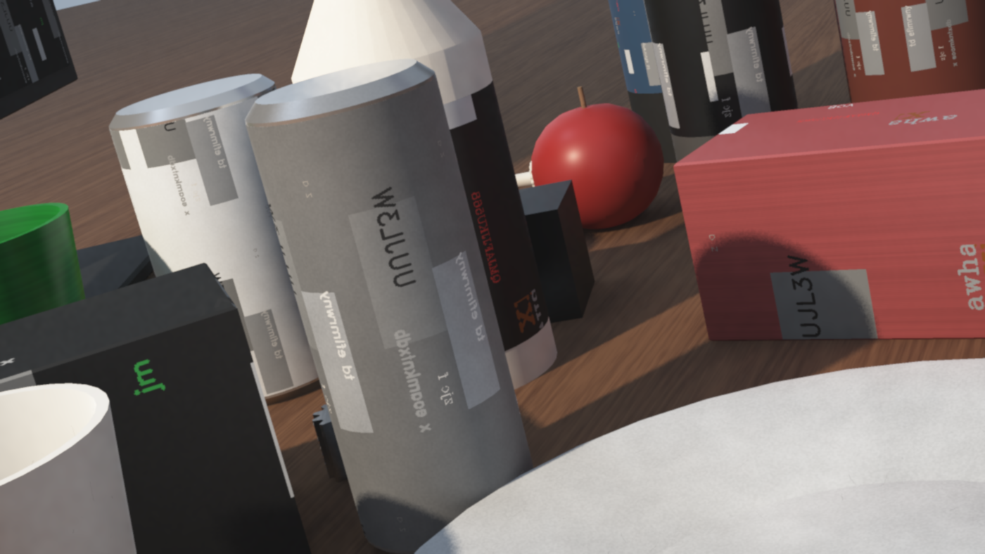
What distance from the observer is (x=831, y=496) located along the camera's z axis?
375 millimetres

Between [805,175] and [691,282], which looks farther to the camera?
[691,282]

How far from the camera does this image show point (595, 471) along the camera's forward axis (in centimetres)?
40.1

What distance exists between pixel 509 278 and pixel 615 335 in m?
0.058

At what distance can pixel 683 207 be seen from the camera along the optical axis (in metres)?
0.501

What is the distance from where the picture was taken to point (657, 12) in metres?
0.646

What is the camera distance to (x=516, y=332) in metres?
0.514

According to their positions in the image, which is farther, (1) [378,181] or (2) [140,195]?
(2) [140,195]

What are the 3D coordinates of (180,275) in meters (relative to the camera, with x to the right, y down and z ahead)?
(-0.097, -0.001, 0.447)

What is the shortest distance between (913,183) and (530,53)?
922 mm

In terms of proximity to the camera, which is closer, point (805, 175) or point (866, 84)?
point (805, 175)

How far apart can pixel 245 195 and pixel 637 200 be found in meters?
0.210

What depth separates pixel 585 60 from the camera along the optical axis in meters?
1.228

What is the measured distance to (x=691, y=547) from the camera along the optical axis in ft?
1.204

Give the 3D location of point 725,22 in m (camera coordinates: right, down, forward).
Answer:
(0.103, -0.112, 0.632)

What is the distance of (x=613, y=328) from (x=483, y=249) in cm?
7.8

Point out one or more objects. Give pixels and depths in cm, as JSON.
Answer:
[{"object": "can", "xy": [391, 294], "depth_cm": 37.7}]

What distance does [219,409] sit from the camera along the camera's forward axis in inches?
15.71
